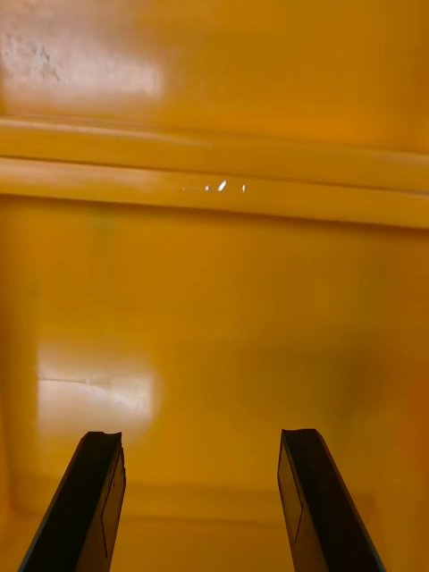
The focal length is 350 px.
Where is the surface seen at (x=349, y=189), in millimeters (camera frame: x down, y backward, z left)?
(-38, -149, -61)

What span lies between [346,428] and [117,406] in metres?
0.174

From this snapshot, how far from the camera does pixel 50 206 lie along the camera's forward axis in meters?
0.212

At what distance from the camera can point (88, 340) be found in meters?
0.241

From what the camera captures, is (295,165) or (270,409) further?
(270,409)

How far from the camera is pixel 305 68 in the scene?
0.626 feet

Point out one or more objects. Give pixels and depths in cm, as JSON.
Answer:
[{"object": "bare bin floor", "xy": [215, 294], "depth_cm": 23.1}]

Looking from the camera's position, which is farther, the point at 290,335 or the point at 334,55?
the point at 290,335

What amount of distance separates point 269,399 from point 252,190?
169mm

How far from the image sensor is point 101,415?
0.855 feet

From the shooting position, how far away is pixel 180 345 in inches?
9.55

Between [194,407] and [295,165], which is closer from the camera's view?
[295,165]

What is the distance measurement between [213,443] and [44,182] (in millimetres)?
221

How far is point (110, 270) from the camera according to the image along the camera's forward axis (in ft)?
0.739

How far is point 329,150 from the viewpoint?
0.473 feet

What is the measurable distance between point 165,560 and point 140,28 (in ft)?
1.185

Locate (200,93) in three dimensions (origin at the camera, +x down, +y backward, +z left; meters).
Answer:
(-0.102, -0.194, 0.003)

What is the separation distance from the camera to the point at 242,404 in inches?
10.18
